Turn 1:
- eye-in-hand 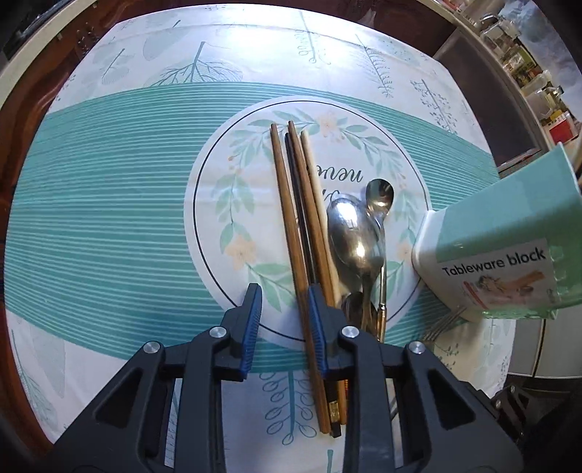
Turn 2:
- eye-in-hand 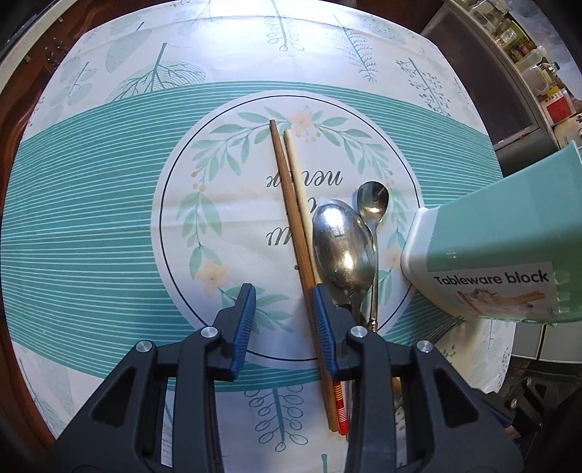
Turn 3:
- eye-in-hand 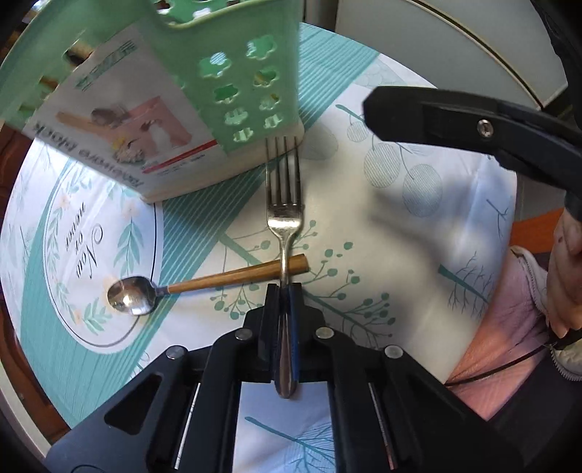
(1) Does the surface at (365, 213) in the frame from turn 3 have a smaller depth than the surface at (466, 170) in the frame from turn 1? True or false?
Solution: True.
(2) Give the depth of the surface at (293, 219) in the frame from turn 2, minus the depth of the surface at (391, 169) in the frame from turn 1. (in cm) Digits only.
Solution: -4.2
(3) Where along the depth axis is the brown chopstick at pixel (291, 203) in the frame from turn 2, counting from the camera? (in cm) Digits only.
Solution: 12.5
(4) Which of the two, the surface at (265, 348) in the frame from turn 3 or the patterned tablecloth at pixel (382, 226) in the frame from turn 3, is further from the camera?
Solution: patterned tablecloth at pixel (382, 226) in the frame from turn 3
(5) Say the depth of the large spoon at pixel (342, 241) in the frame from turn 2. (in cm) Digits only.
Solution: 12.2
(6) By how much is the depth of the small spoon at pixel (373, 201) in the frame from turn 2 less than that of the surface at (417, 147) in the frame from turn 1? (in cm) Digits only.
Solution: 4.9
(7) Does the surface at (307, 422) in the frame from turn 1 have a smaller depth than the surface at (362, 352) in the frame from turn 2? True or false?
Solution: False.
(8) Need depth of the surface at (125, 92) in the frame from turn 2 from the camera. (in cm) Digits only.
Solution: 11.5
